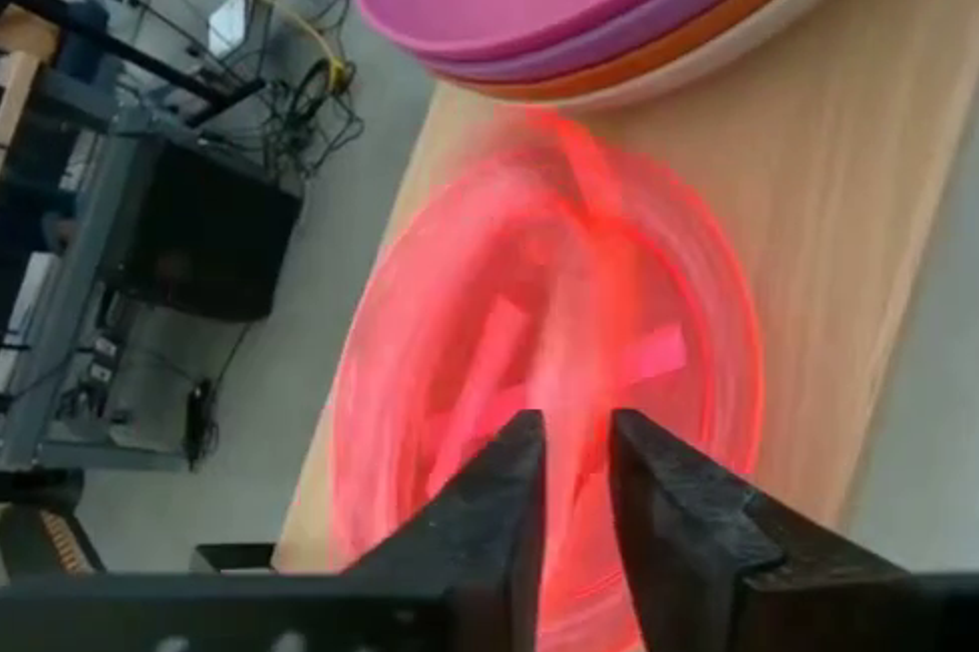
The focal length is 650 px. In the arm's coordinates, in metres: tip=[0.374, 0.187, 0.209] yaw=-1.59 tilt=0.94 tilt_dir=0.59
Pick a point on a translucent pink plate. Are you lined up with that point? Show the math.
Translucent pink plate: pixel (711, 418)
Spot straight below the gripper: (873, 522)
Offset right in the picture ≈ -0.001 m
Offset up in the picture ≈ 0.015 m
Picture right, in the arm's axes = (cos(yaw), sin(yaw)) = (cos(-1.59), sin(-1.59)) = (-0.019, -1.000)
Picture up, in the arm's axes = (-sin(yaw), cos(yaw)) = (1.000, -0.019)
Move = offset right * picture right + offset up * picture up = -0.001 * (-0.019, -1.000) + 0.015 * (1.000, -0.019) = (0.015, 0.001) m
Goal = tip + move = (0.374, 0.187) + (0.015, 0.001) = (0.389, 0.188) m
Distance to move = sqrt(0.015^2 + 0.001^2) = 0.015 m
Lined up (within 0.02 m)? 0.015 < 0.02, so yes
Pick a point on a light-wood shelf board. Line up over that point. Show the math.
Light-wood shelf board: pixel (867, 223)
Spot straight below the gripper: (873, 522)
Offset right in the picture ≈ 0.041 m
Offset up in the picture ≈ 0.055 m
Picture right, in the arm's axes = (cos(yaw), sin(yaw)) = (cos(-1.59), sin(-1.59)) = (-0.019, -1.000)
Picture up, in the arm's axes = (-sin(yaw), cos(yaw)) = (1.000, -0.019)
Move = offset right * picture right + offset up * picture up = 0.041 * (-0.019, -1.000) + 0.055 * (1.000, -0.019) = (0.054, -0.042) m
Goal = tip + move = (0.374, 0.187) + (0.054, -0.042) = (0.428, 0.145) m
Distance to move = sqrt(0.054^2 + (-0.042)^2) = 0.068 m
Lined up before moving (within 0.02 m)? 0.068 >= 0.02, so no
